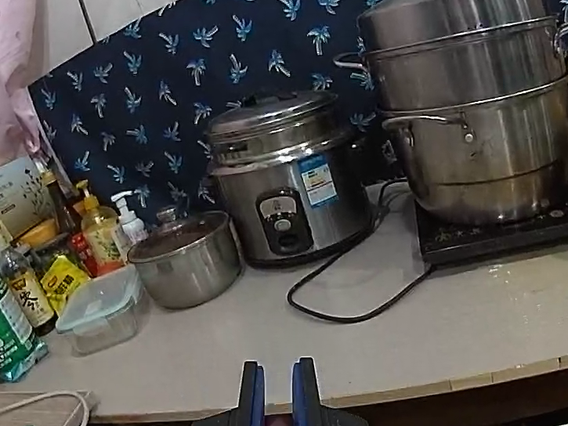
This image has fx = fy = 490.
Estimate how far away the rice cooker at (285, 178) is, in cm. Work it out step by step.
Actual span ~ 22.2 cm
Opposite edges: (219, 192), (354, 165)
Span in the image = sqrt((354 - 219)**2 + (192 - 165)**2) = 138 px
Distance = focal length * actual span / span in the image = 490 * 22.2 / 138 = 78.8 cm
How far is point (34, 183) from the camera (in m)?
1.06
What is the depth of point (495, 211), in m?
0.59
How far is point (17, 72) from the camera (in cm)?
99.2
